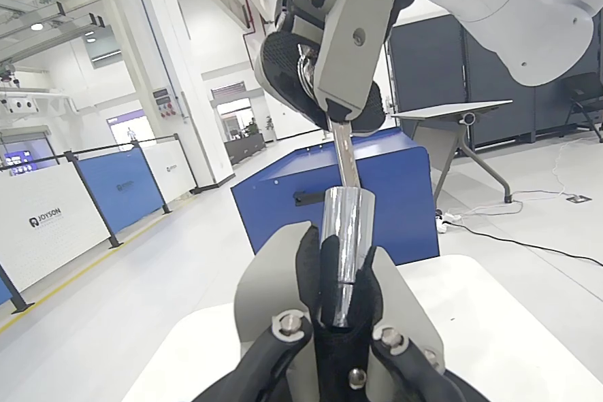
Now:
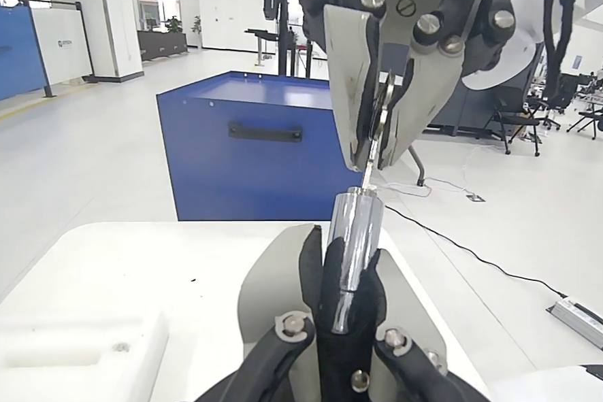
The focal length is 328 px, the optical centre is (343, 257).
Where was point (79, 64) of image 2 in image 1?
[186, 181]
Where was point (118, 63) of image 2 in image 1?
[214, 172]
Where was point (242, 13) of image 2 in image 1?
hidden
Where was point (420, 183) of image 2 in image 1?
[508, 200]
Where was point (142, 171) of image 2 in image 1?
[244, 256]
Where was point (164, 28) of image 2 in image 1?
[244, 134]
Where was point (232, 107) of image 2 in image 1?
[294, 179]
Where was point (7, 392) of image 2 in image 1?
out of view
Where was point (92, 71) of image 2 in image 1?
[196, 184]
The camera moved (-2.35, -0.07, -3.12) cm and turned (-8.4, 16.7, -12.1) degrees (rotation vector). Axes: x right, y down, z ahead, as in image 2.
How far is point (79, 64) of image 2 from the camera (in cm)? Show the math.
Match in image 1: (186, 181)
Lens distortion: too large to triangulate
Estimated depth ≈ 470.6 cm
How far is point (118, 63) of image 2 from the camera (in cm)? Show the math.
Match in image 1: (214, 172)
Lens distortion: too large to triangulate
Estimated depth ≈ 510.6 cm
